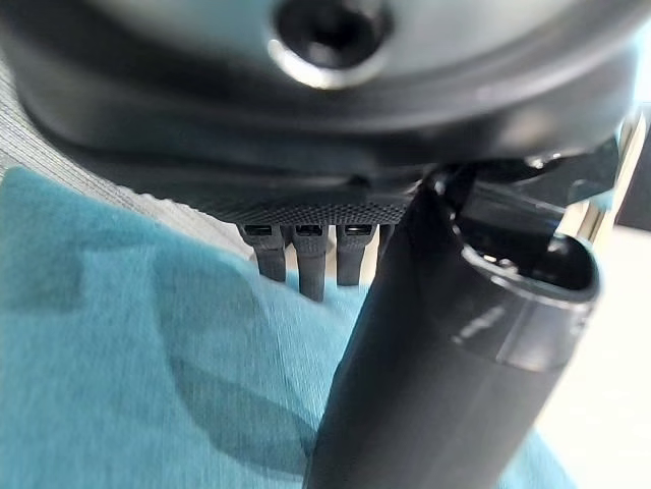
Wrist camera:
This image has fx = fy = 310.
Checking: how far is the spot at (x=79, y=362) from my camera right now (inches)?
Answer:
Approximately 4 inches
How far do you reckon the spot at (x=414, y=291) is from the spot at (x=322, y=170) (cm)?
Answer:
Approximately 3 centimeters
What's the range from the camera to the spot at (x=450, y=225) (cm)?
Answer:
Approximately 6 centimeters
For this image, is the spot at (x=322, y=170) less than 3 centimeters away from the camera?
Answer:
No
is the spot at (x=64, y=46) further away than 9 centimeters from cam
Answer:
No
